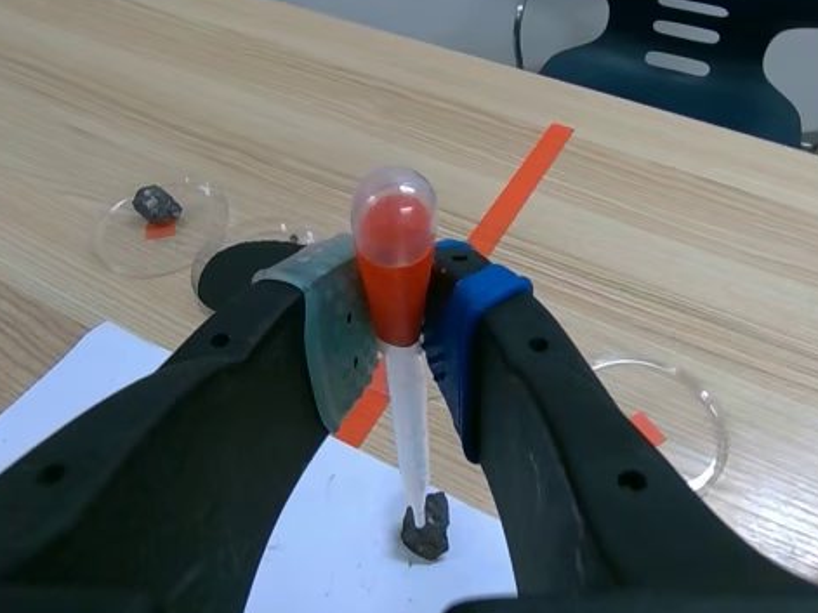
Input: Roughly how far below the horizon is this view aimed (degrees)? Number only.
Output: 52
